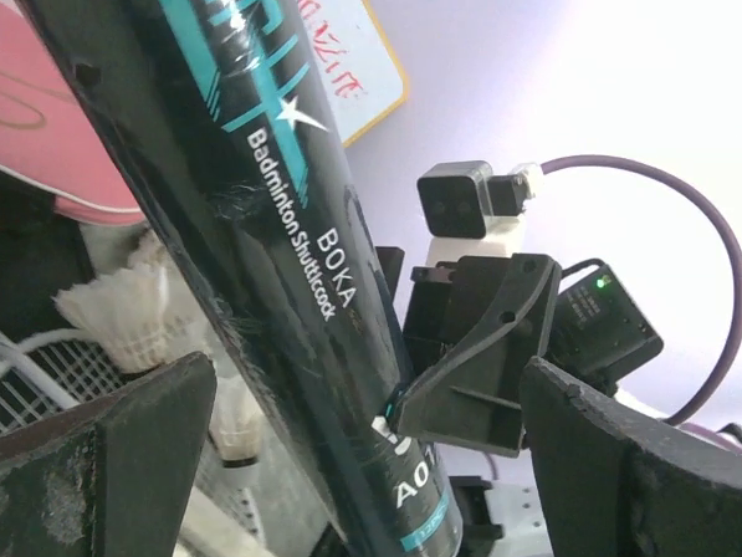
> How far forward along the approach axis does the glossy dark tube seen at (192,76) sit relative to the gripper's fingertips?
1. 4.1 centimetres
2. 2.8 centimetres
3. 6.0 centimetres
1. 4.1 centimetres
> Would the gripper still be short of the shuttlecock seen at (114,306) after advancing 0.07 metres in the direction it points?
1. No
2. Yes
2. Yes
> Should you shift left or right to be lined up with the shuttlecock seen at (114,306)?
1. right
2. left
2. left
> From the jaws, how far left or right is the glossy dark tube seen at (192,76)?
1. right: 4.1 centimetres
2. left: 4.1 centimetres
2. left: 4.1 centimetres
